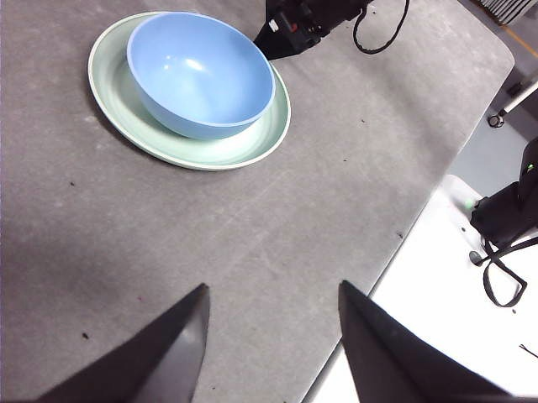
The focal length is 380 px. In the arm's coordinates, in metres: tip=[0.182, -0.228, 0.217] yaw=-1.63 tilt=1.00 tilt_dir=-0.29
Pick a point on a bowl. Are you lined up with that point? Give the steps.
Bowl: pixel (199, 71)
Spot straight below the gripper: (187, 388)
Gap right in the picture ≈ -0.030 m, ignoring height (the point only appears right of the landing spot because of the viewpoint)
Gap up in the picture ≈ 0.312 m
Picture right, in the arm's axes = (cos(yaw), sin(yaw)) = (cos(-1.63), sin(-1.63)) = (-0.059, -0.998)
Picture up, in the arm's axes = (-sin(yaw), cos(yaw)) = (0.998, -0.059)
Move = gap right * picture right + gap up * picture up = -0.030 * (-0.059, -0.998) + 0.312 * (0.998, -0.059) = (0.313, 0.012) m
Target = tip + move = (0.182, -0.228) + (0.313, 0.012) = (0.495, -0.216) m
Distance to move = sqrt(0.313^2 + 0.012^2) = 0.313 m
Lined up (within 0.02 m)? 0.313 >= 0.02, so no
